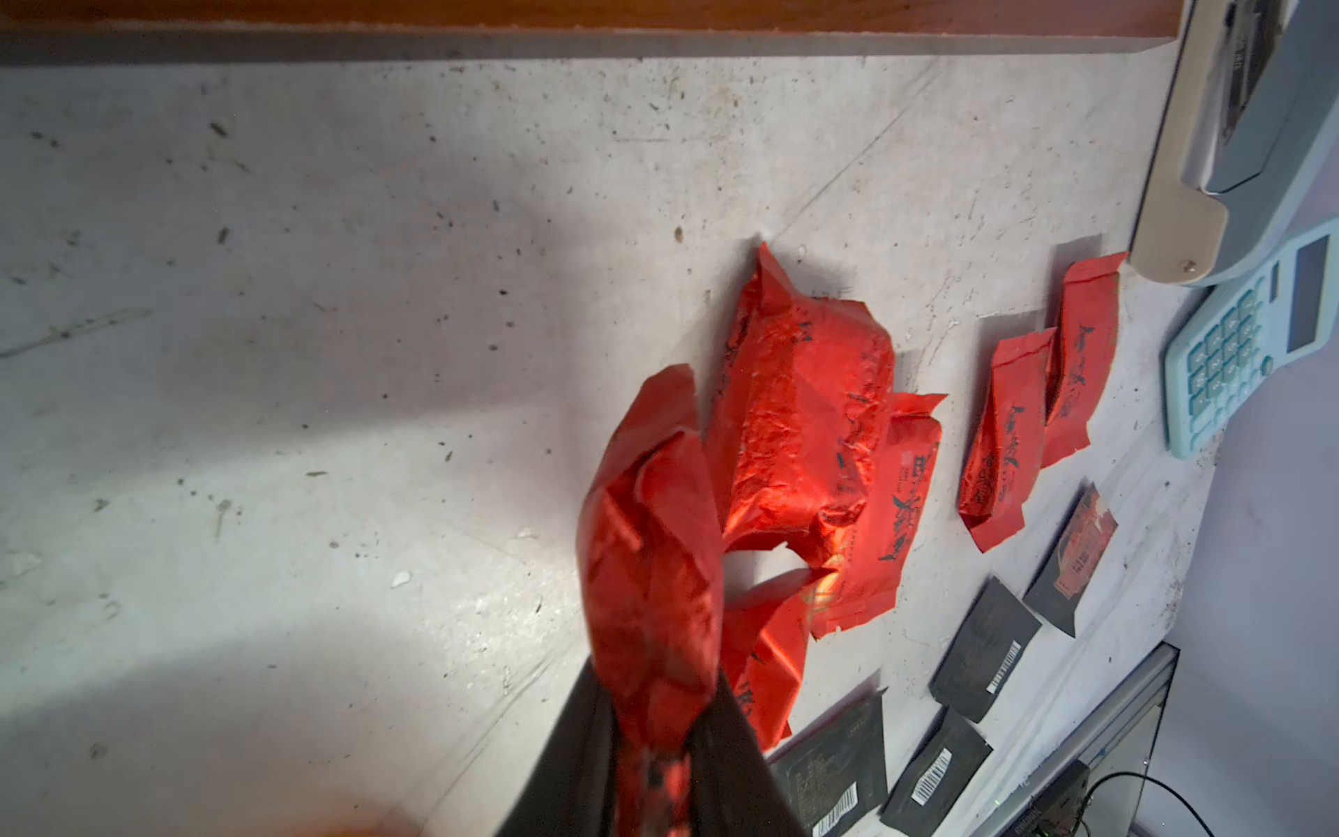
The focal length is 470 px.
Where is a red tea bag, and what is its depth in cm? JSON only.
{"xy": [1001, 469], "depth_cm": 23.6}
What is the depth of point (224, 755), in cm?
11.9
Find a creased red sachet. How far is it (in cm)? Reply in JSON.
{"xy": [1090, 303], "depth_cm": 24.8}
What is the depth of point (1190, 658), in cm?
53.2
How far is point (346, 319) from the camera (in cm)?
11.0
